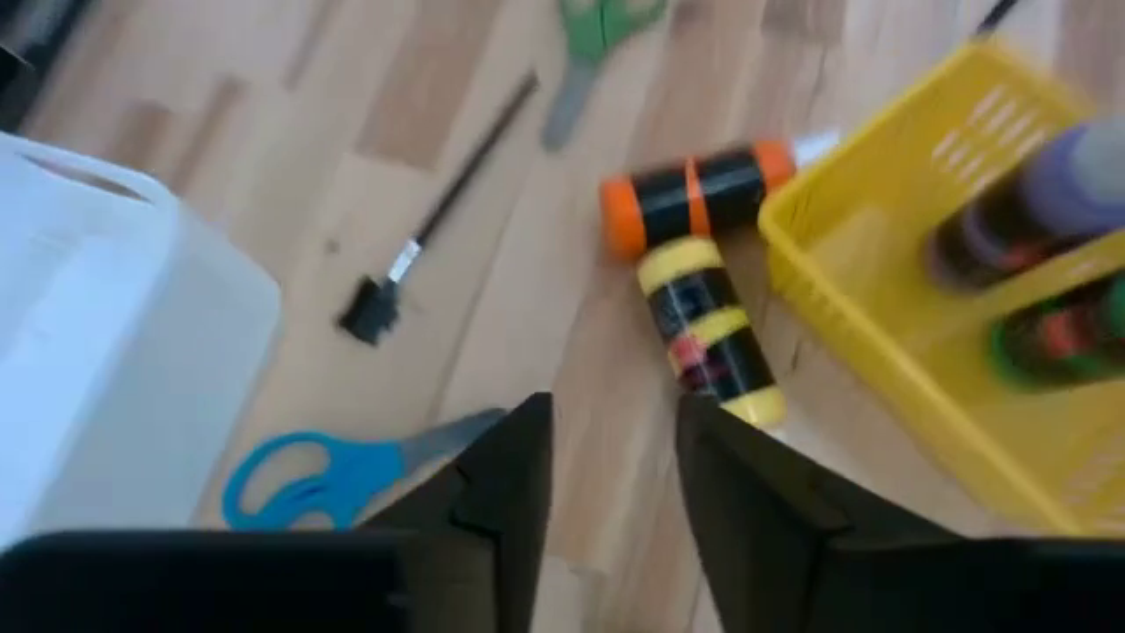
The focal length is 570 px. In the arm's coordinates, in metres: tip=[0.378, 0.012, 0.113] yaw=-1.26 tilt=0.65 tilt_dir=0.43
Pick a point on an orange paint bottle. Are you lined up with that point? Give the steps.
Orange paint bottle: at (691, 190)
Where the gripper would land if lowered vertically: (614, 452)
Offset right in the picture ≈ 0.032 m
Offset up in the picture ≈ 0.099 m
Picture right, in the arm's axes = (cos(yaw), sin(yaw)) = (cos(-1.26), sin(-1.26)) = (0.306, -0.952)
Picture up, in the arm's axes = (-sin(yaw), cos(yaw)) = (0.952, 0.306)
Move = offset right × picture right + offset up × picture up = 0.032 × (0.306, -0.952) + 0.099 × (0.952, 0.306) = (0.104, 0.000) m
New position = tip + move = (0.378, 0.012) + (0.104, 0.000) = (0.482, 0.012) m
Distance to move = √(0.104² + 0.000²) = 0.104 m
Lined up (within 0.02 m)? 0.104 ≥ 0.02, so no
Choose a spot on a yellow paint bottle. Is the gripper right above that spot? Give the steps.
Yellow paint bottle: at (707, 334)
Where the gripper would land if lowered vertically: (614, 452)
Offset right in the picture ≈ 0.035 m
Offset up in the picture ≈ 0.040 m
Picture right, in the arm's axes = (cos(yaw), sin(yaw)) = (cos(-1.26), sin(-1.26)) = (0.306, -0.952)
Picture up, in the arm's axes = (-sin(yaw), cos(yaw)) = (0.952, 0.306)
Move = offset right × picture right + offset up × picture up = 0.035 × (0.306, -0.952) + 0.040 × (0.952, 0.306) = (0.049, -0.021) m
New position = tip + move = (0.378, 0.012) + (0.049, -0.021) = (0.427, -0.009) m
Distance to move = √(0.049² + (-0.021)²) = 0.053 m
Lined up (within 0.02 m)? 0.053 ≥ 0.02, so no
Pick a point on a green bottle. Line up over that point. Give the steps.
Green bottle: at (1055, 334)
Where the gripper would land if lowered vertically: (614, 452)
Offset right in the picture ≈ 0.149 m
Offset up in the picture ≈ 0.036 m
Picture right, in the arm's axes = (cos(yaw), sin(yaw)) = (cos(-1.26), sin(-1.26)) = (0.306, -0.952)
Picture up, in the arm's axes = (-sin(yaw), cos(yaw)) = (0.952, 0.306)
Move = offset right × picture right + offset up × picture up = 0.149 × (0.306, -0.952) + 0.036 × (0.952, 0.306) = (0.080, -0.131) m
New position = tip + move = (0.378, 0.012) + (0.080, -0.131) = (0.458, -0.119) m
Distance to move = √(0.080² + (-0.131)²) = 0.153 m
Lined up before moving (within 0.02 m)? 0.153 ≥ 0.02, so no
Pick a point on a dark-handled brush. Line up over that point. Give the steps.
Dark-handled brush: at (431, 222)
Where the gripper would land if lowered vertically: (614, 452)
Offset right in the picture ≈ -0.083 m
Offset up in the picture ≈ 0.103 m
Picture right, in the arm's axes = (cos(yaw), sin(yaw)) = (cos(-1.26), sin(-1.26)) = (0.306, -0.952)
Picture up, in the arm's axes = (-sin(yaw), cos(yaw)) = (0.952, 0.306)
Move = offset right × picture right + offset up × picture up = -0.083 × (0.306, -0.952) + 0.103 × (0.952, 0.306) = (0.073, 0.111) m
New position = tip + move = (0.378, 0.012) + (0.073, 0.111) = (0.451, 0.123) m
Distance to move = √(0.073² + 0.111²) = 0.133 m
Lined up before moving (within 0.02 m)? 0.133 ≥ 0.02, so no
